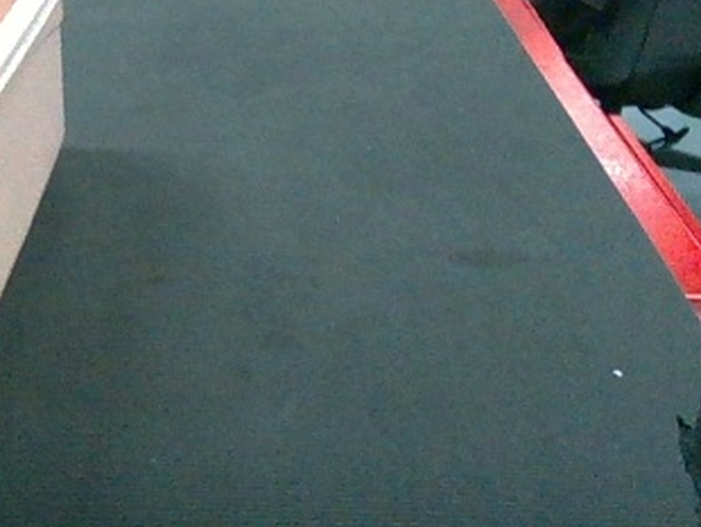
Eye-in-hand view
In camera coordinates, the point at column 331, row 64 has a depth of 29.9 inches.
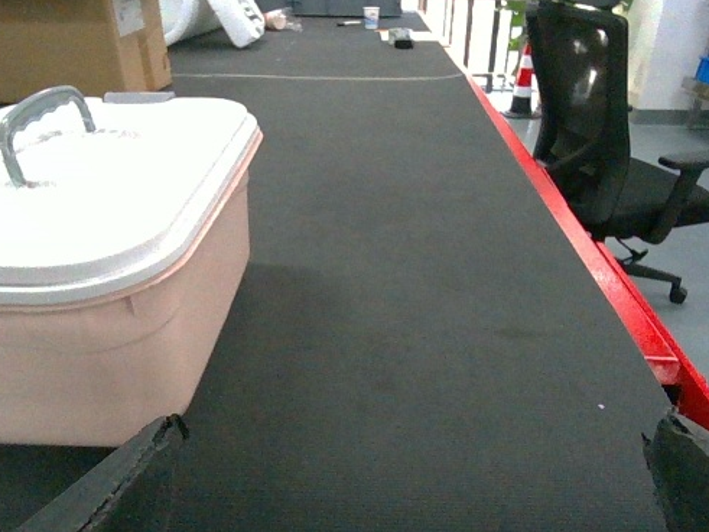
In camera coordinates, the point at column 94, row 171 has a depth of 15.4 inches.
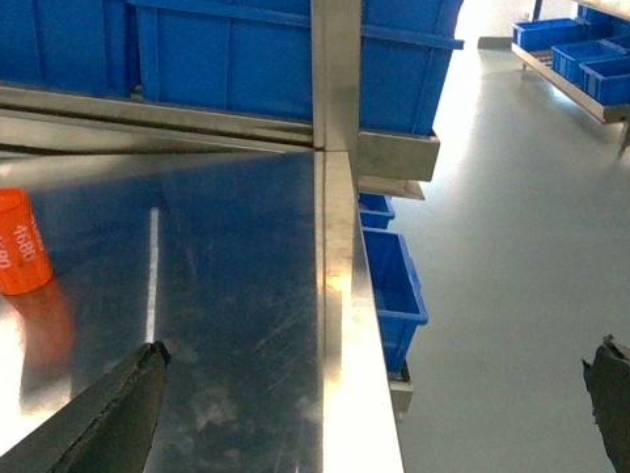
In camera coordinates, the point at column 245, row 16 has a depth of 28.9 inches.
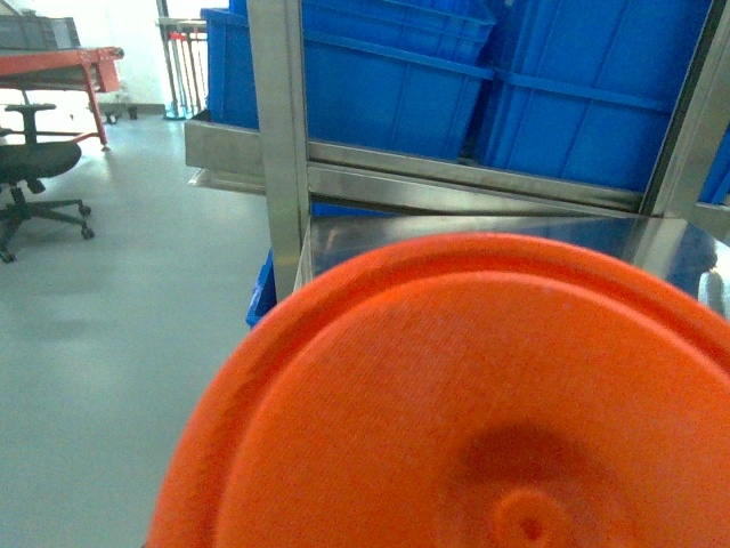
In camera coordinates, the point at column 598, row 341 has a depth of 3.2 inches.
